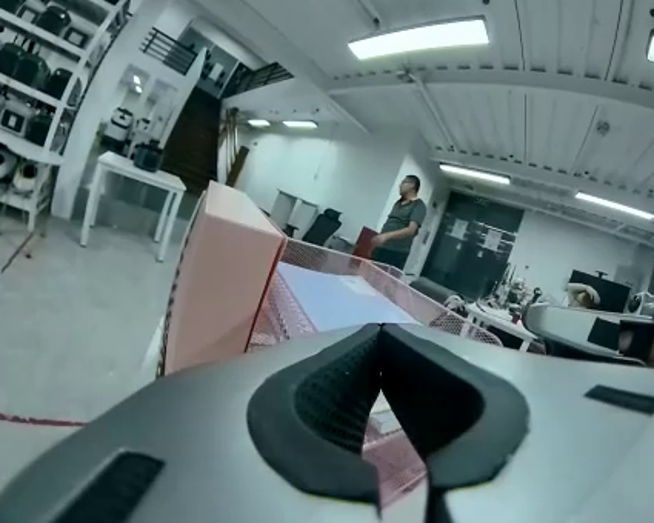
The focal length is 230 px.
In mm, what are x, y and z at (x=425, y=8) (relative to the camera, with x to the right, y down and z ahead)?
(671, -1949, 1020)

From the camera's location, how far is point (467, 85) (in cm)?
148.6

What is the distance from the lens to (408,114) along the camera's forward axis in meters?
2.846

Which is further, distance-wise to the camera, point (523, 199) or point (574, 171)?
point (523, 199)

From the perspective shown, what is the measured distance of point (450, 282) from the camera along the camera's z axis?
4.701 m

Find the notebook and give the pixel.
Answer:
(339, 299)

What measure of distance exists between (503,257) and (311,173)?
4.386 metres

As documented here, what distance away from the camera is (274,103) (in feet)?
14.753

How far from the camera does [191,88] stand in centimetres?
327.6

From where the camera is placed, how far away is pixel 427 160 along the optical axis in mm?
3691

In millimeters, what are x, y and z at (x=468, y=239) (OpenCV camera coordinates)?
(3027, -387, 4402)

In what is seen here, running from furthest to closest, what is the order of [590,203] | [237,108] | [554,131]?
[237,108]
[590,203]
[554,131]

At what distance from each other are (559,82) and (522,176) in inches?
81.70

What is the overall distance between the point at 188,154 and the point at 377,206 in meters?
4.685

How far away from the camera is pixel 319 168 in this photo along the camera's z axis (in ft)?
14.384

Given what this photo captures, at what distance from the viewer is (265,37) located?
6.672 ft

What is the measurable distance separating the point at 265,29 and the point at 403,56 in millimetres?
1748

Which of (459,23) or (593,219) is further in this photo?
(593,219)
